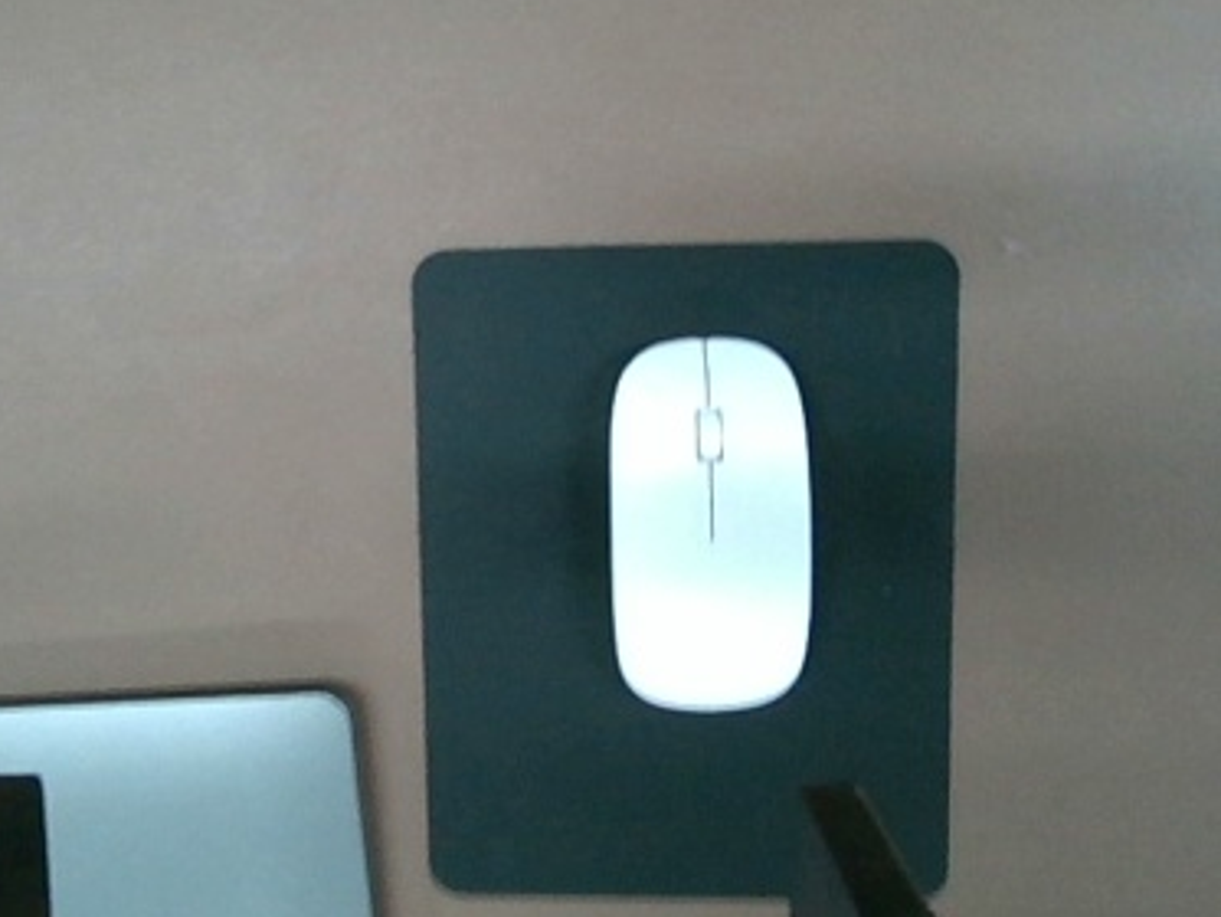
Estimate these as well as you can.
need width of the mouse roughly 5.8 cm
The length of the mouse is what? Around 11.5 cm long.
